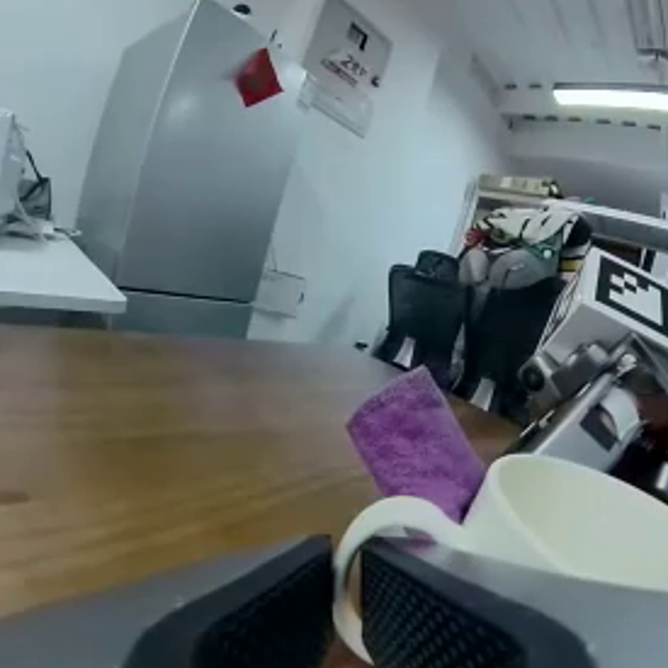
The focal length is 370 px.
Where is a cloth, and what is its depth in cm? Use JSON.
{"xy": [409, 436], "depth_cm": 16.7}
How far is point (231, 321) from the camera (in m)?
1.292
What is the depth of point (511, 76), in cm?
266.5
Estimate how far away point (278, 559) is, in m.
0.084
